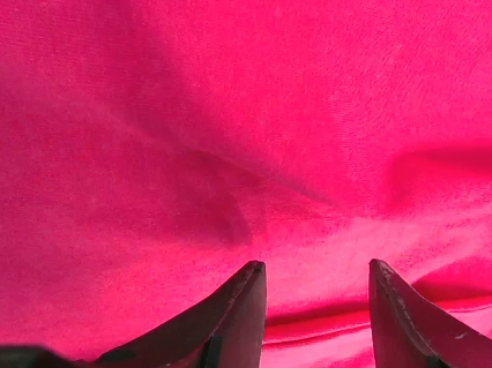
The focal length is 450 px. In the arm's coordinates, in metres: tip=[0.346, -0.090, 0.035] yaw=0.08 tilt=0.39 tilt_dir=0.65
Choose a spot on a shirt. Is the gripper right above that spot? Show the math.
Shirt: at (319, 110)
Going straight down, the gripper lands at: (307, 253)
Gap right in the picture ≈ 0.004 m
Gap up in the picture ≈ 0.054 m
Picture right, in the arm's axes = (cos(yaw), sin(yaw)) = (cos(0.08), sin(0.08)) = (0.997, 0.080)
Picture up, in the arm's axes = (-sin(yaw), cos(yaw)) = (-0.080, 0.997)
Move = gap right × picture right + gap up × picture up = 0.004 × (0.997, 0.080) + 0.054 × (-0.080, 0.997) = (0.000, 0.054) m
Goal = tip + move = (0.346, -0.090) + (0.000, 0.054) = (0.346, -0.036) m
Distance to move = √(0.000² + 0.054²) = 0.054 m
Lined up (within 0.02 m)? 0.054 ≥ 0.02, so no
